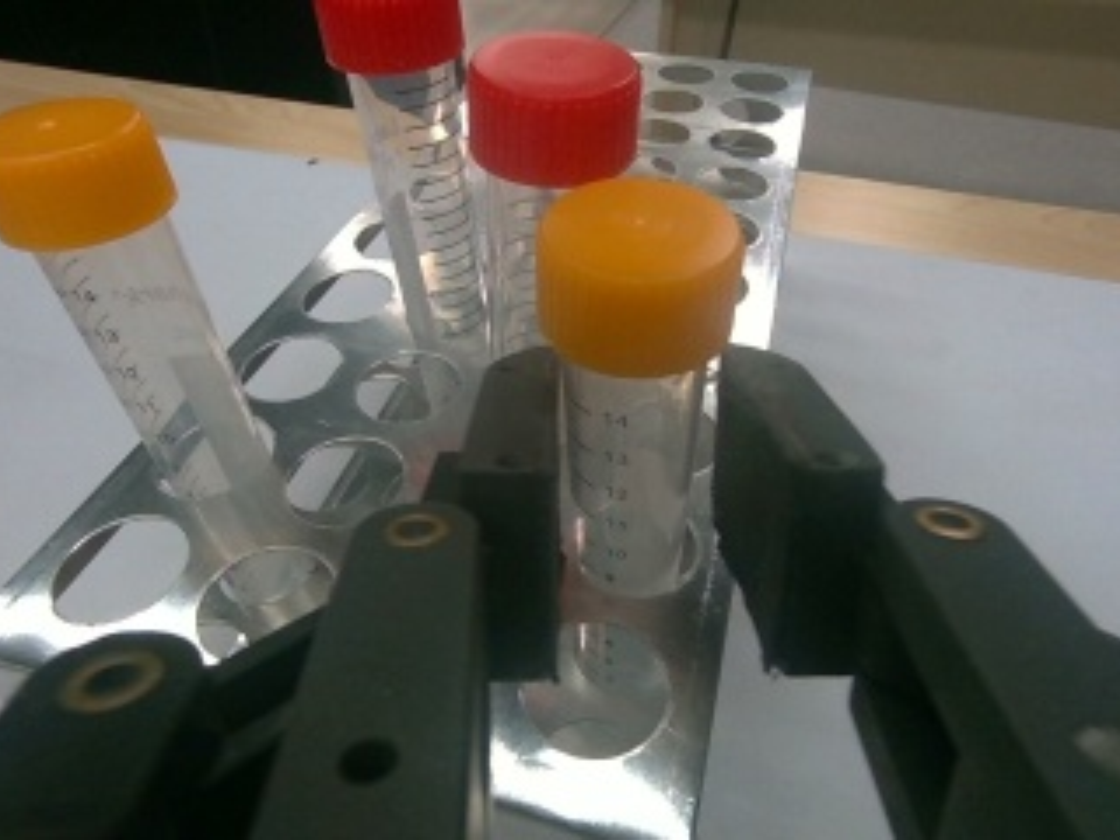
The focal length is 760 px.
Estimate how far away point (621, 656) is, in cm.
10.1
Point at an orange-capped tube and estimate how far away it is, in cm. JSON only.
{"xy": [638, 236], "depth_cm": 6.7}
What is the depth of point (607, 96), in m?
0.09
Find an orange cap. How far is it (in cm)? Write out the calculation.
Pixel: (61, 166)
Edges: (43, 104), (89, 244)
Span in the image = sqrt((89 - 43)^2 + (244 - 104)^2) = 147 px
Real span: about 1.8 cm
Distance from the camera = focal length * real span / span in the image = 760 * 1.8 / 147 = 9.3 cm
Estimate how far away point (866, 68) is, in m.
1.32
